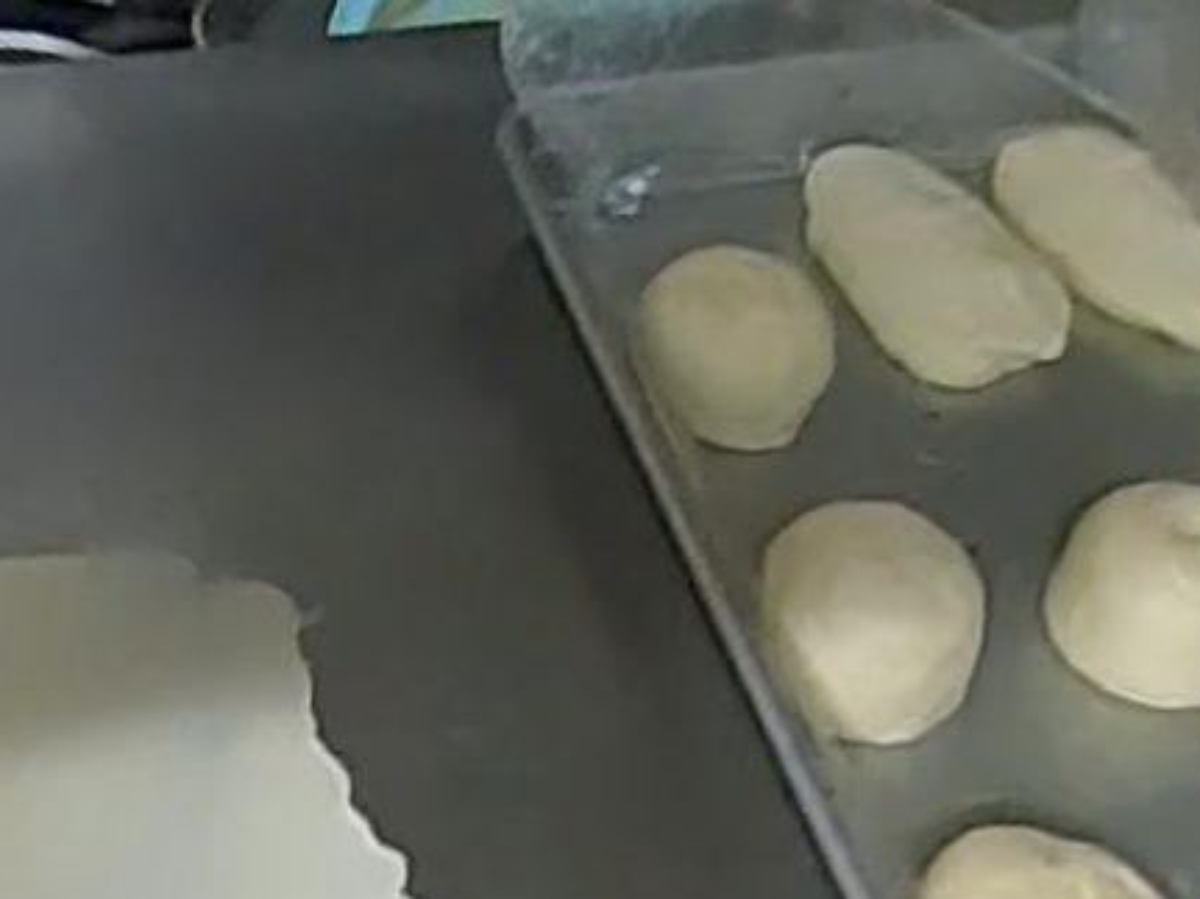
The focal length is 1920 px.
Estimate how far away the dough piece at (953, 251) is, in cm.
70.1
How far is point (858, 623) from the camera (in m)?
0.552
